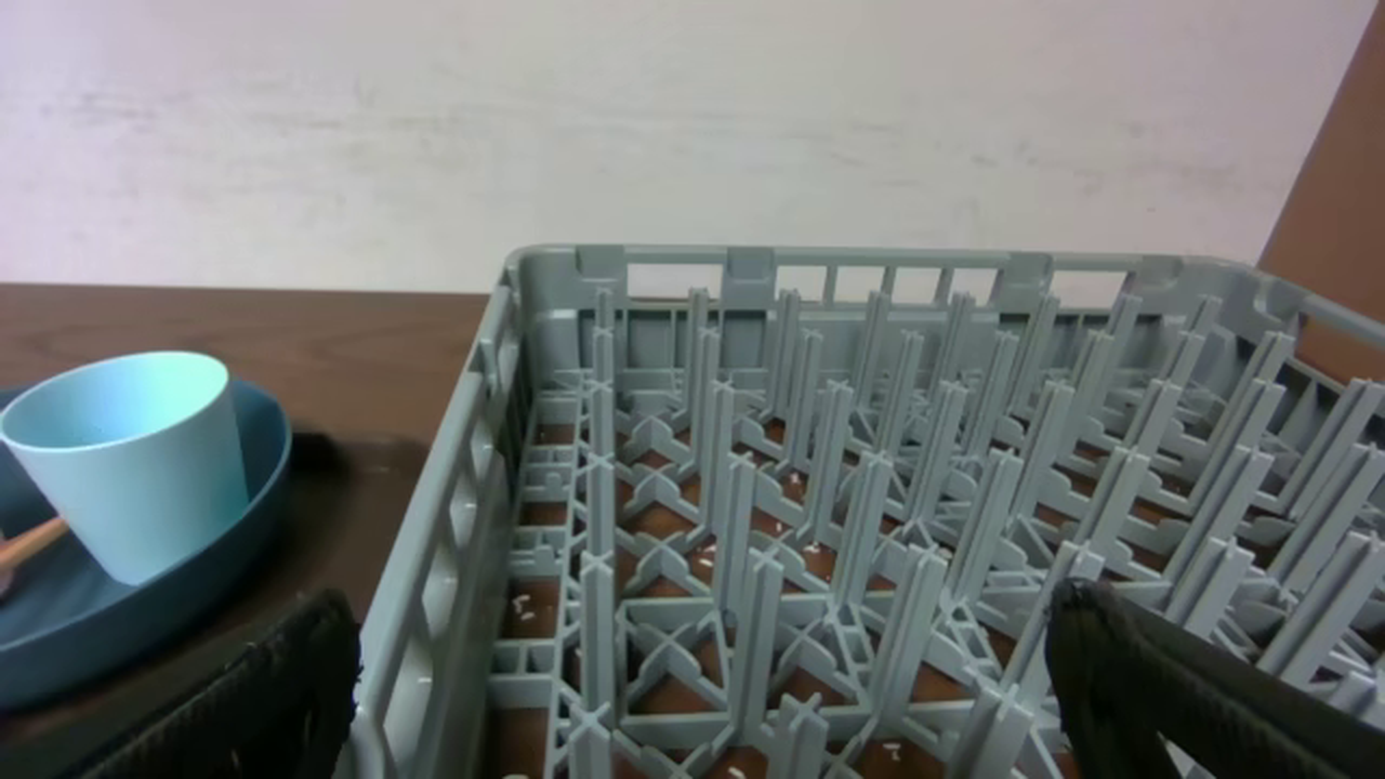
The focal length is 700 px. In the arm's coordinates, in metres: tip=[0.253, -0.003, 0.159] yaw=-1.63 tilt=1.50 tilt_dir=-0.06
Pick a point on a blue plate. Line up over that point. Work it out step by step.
Blue plate: pixel (83, 619)
Where the gripper would land: below the image
Gap right in the image: about -0.203 m
Gap up in the image: about 0.101 m
Image right, in the arm's axes = (cos(yaw), sin(yaw)) = (cos(-1.63), sin(-1.63)) = (-0.059, -0.998)
Image up, in the arm's axes = (-sin(yaw), cos(yaw)) = (0.998, -0.059)
Move = gap right * image right + gap up * image up = -0.203 * (-0.059, -0.998) + 0.101 * (0.998, -0.059) = (0.113, 0.197) m
Target = tip + move = (0.253, -0.003) + (0.113, 0.197) = (0.366, 0.194) m
Length of the move = sqrt(0.113^2 + 0.197^2) = 0.227 m
Lined up before the move (within 0.02 m)? 0.227 >= 0.02, so no
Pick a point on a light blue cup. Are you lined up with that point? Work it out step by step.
Light blue cup: pixel (133, 399)
Where the gripper would land: below the image
Gap right in the image: about -0.245 m
Gap up in the image: about 0.199 m
Image right, in the arm's axes = (cos(yaw), sin(yaw)) = (cos(-1.63), sin(-1.63)) = (-0.059, -0.998)
Image up, in the arm's axes = (-sin(yaw), cos(yaw)) = (0.998, -0.059)
Move = gap right * image right + gap up * image up = -0.245 * (-0.059, -0.998) + 0.199 * (0.998, -0.059) = (0.213, 0.233) m
Target = tip + move = (0.253, -0.003) + (0.213, 0.233) = (0.466, 0.230) m
Length of the move = sqrt(0.213^2 + 0.233^2) = 0.316 m
Lined up (within 0.02 m)? 0.316 >= 0.02, so no
